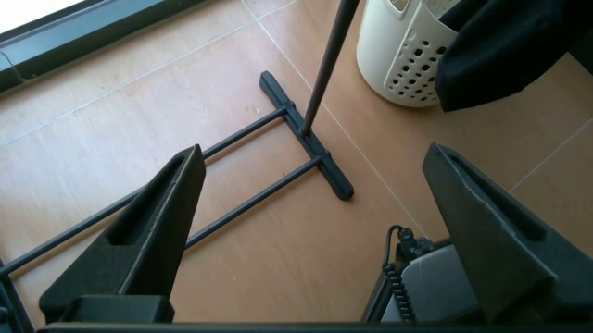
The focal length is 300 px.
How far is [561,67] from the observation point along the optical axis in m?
0.862

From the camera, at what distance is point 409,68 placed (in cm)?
58.2

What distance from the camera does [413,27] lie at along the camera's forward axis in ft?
1.643
